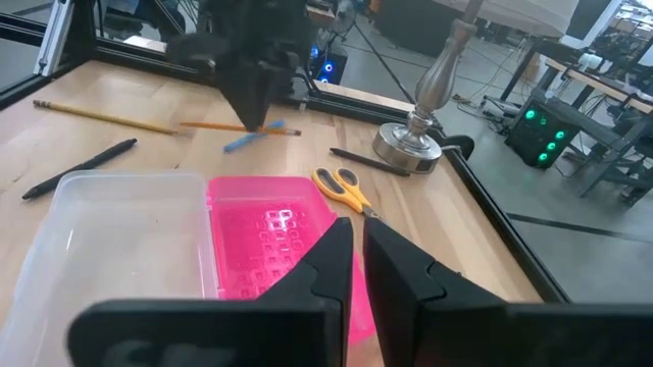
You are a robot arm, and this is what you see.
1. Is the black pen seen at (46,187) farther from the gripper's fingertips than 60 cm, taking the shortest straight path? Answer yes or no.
No.
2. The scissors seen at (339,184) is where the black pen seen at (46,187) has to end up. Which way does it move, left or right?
Right.
